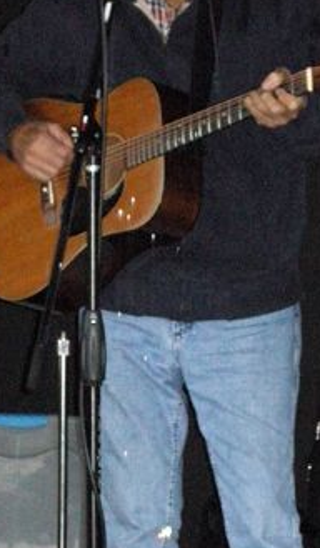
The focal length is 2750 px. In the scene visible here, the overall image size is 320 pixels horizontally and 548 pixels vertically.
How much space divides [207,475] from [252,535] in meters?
2.91

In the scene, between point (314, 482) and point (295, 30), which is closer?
point (295, 30)

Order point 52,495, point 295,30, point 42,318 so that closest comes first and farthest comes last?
point 42,318
point 295,30
point 52,495

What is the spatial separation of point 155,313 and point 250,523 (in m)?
0.45

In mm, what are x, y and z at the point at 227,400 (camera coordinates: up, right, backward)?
(-240, 128, -5199)

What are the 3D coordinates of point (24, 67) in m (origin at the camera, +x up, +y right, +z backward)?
(0.43, -0.28, -5.73)

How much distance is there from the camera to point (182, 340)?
17.4 feet

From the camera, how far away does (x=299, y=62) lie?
5147mm

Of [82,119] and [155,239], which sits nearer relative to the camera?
[82,119]

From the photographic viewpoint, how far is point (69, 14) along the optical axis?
5.56 metres

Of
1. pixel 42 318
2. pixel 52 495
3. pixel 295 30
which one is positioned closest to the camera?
pixel 42 318

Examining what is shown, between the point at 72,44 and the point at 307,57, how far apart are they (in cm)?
64

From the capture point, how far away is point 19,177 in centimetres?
601

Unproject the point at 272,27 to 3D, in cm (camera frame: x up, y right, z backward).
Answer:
(47, 21, -524)

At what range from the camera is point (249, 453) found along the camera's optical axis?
17.0 feet

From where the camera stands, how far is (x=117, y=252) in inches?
209

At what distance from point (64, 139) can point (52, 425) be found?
88.3 inches

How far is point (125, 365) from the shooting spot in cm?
534

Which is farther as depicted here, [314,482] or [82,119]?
[314,482]

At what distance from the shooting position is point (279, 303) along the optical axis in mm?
5280

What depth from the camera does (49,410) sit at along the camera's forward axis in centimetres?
828

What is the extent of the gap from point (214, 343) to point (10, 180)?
997mm

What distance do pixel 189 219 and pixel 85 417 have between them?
834 mm
